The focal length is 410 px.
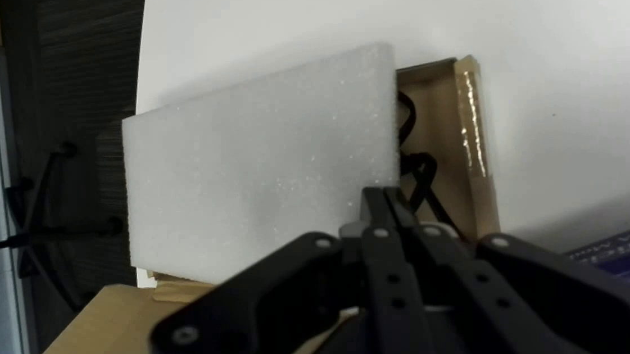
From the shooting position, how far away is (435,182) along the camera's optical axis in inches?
9.80

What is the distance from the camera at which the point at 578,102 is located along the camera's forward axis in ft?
0.722

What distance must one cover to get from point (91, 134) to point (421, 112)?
1.652m

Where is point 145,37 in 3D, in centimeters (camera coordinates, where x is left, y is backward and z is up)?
(15.1, -36.2, 12.4)

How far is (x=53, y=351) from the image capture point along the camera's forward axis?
0.286m

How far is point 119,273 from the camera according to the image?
5.211ft

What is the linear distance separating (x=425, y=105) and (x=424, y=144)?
2.3cm

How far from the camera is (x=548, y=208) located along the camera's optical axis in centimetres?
23.3

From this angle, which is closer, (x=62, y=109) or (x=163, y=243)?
(x=163, y=243)

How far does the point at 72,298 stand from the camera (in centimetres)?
176.5

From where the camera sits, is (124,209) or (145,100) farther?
(124,209)

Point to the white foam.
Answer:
(256,156)

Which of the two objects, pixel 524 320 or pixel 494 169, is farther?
pixel 494 169

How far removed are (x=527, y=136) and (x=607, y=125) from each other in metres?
0.036

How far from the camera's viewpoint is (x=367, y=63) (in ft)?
0.620

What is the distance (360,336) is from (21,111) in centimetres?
220.6

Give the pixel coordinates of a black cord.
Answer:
[419,163]

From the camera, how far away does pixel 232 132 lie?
238mm

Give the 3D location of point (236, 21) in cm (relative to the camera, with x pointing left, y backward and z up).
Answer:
(6.0, -31.2, 12.0)
